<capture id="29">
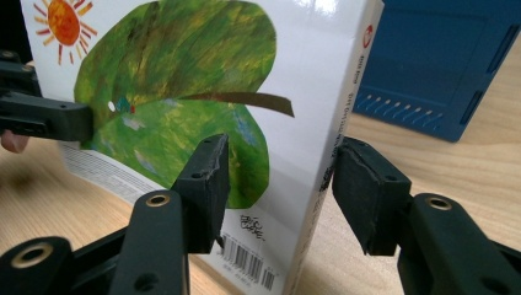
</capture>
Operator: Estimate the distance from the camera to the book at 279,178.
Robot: 92 mm
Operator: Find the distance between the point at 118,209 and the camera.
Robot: 185 mm
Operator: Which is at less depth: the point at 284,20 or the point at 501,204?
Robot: The point at 284,20
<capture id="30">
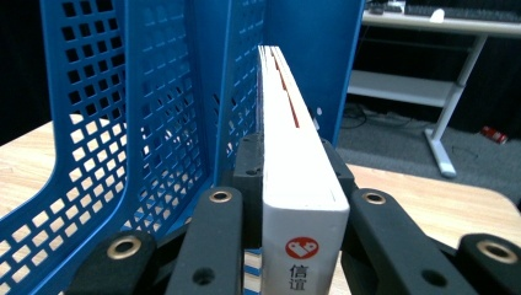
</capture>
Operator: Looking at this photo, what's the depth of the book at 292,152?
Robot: 83 mm
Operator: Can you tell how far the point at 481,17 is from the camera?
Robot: 1147 mm
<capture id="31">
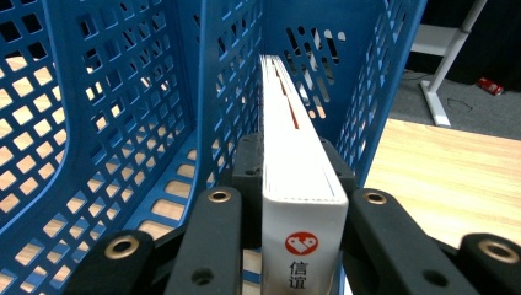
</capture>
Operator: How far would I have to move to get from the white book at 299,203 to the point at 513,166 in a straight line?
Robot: 370 mm
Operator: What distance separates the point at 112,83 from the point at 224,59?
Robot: 104 mm
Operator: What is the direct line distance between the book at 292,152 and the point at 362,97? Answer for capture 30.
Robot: 2061 mm
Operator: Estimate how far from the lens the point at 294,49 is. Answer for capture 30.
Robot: 268 mm
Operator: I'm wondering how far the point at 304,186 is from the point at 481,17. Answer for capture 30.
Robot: 1547 mm
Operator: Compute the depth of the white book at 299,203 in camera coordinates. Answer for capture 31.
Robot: 63 mm
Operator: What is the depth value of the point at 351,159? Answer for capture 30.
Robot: 1477 mm
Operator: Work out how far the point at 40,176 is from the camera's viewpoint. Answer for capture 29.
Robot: 219 mm
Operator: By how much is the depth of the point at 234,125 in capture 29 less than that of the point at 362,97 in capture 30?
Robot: 1867 mm
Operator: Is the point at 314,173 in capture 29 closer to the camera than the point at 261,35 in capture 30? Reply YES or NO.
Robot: YES
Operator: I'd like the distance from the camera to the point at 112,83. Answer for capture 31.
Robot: 195 mm
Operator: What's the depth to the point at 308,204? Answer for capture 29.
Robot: 90 mm
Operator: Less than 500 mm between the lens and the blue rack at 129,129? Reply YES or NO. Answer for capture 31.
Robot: YES
